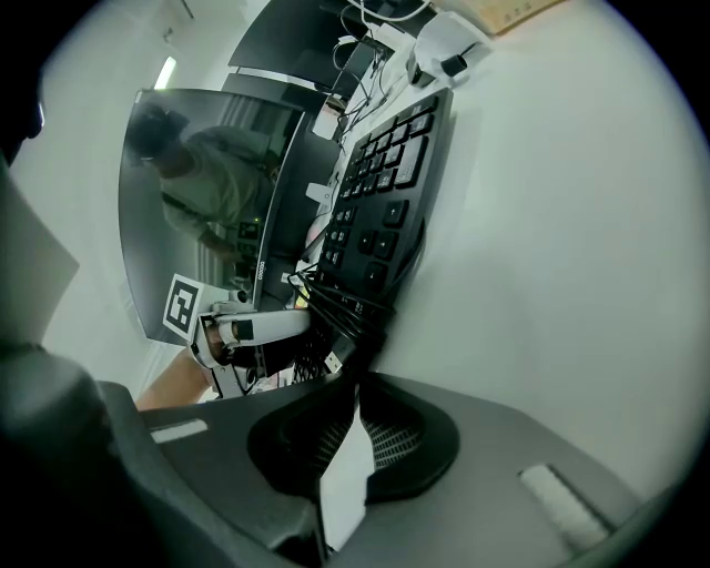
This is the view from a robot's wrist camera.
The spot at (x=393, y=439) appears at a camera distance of 6.6cm.
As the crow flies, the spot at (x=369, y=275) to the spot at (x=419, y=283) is 3.7cm.
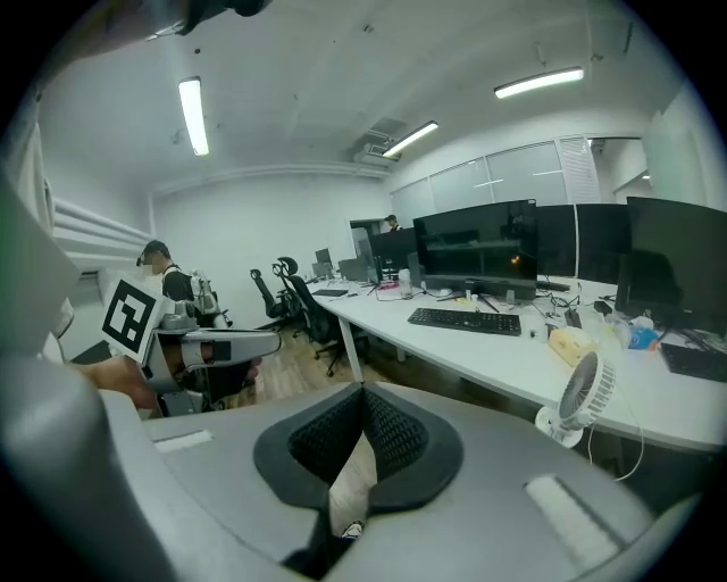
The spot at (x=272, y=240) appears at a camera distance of 290.1cm.
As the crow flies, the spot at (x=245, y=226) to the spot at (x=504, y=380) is 366.5cm.
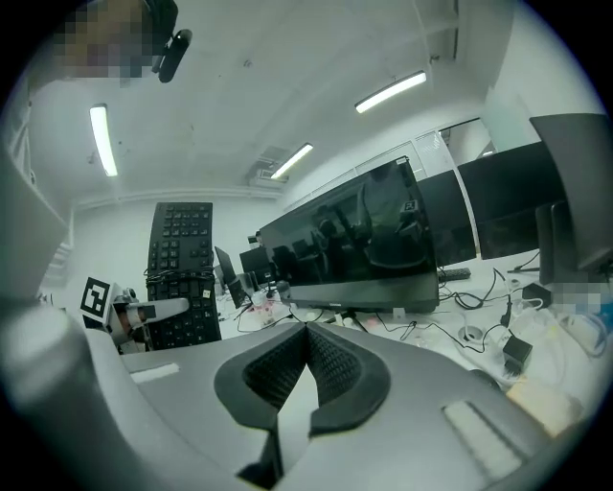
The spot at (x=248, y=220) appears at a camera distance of 364.0cm.
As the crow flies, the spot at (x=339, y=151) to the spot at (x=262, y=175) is 193.1cm.
